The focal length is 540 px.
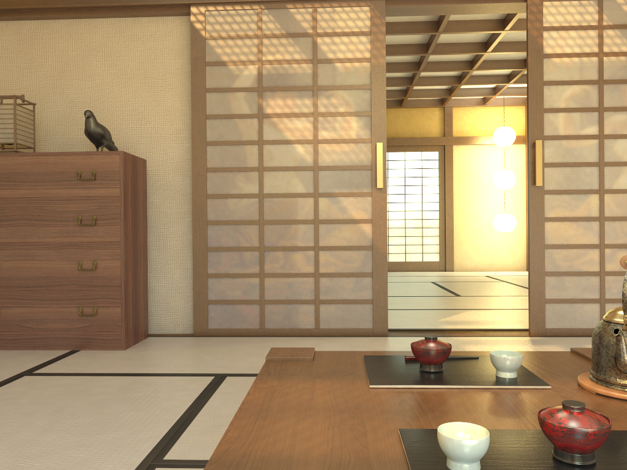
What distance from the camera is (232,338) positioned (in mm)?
3570

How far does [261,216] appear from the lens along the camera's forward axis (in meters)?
3.68

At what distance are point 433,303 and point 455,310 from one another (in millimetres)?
515

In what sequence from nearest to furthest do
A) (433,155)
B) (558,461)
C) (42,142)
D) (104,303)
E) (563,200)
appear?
(558,461) → (104,303) → (563,200) → (42,142) → (433,155)

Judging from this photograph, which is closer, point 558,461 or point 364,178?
point 558,461

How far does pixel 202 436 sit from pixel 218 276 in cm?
191

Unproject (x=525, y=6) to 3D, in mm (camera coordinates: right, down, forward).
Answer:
(1439, -1556, 3693)

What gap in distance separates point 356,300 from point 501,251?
6612mm

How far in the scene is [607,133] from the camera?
3577mm

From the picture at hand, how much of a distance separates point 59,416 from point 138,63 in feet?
8.52

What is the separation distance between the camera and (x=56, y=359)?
9.89ft

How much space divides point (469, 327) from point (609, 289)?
0.94 m

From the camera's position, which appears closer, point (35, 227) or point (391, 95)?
point (35, 227)

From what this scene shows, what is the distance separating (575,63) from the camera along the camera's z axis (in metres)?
3.58

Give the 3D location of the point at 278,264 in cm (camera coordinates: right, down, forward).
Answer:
(-24, 20, 368)

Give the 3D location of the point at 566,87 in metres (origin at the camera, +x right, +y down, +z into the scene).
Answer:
(1.67, -0.97, 3.59)

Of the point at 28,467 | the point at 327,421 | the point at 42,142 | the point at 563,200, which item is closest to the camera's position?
the point at 327,421

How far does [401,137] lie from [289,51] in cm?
620

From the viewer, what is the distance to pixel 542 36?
3585mm

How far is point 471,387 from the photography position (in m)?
1.20

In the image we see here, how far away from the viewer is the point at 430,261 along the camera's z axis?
31.5ft

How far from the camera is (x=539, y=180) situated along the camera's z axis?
3545 millimetres

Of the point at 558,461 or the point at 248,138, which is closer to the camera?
the point at 558,461
